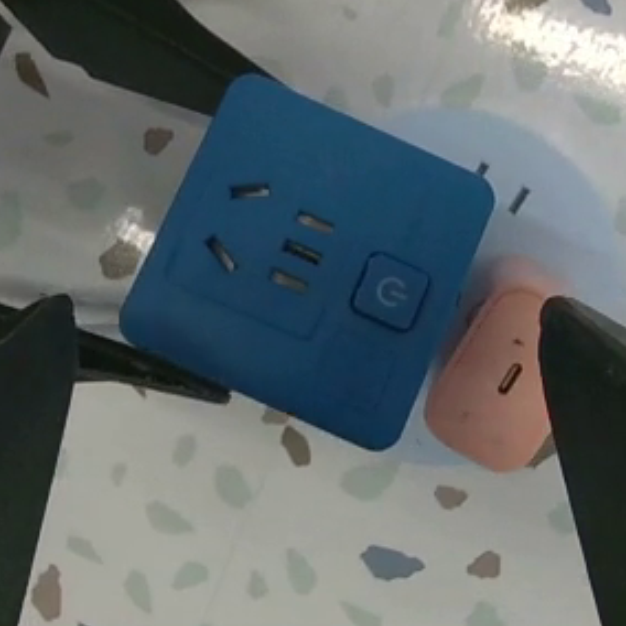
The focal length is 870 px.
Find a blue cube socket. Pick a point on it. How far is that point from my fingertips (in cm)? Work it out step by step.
Where the fingertips would meet: at (304, 318), depth ≈ 14.9 cm
Blue cube socket: at (318, 239), depth ≈ 17.1 cm
Ahead = object depth − fingertip depth = 17.1 − 14.9 = 2.2 cm
Right of the fingertips ≈ 0.2 cm
Down from the fingertips ≈ -1.3 cm
Straight-line distance = √(ahead² + right² + down²) = √(2.2² + 0.2² + (-1.3)²) = 2.6 cm
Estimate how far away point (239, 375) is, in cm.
16.5
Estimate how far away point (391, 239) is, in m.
0.17
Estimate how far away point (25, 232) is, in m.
0.30
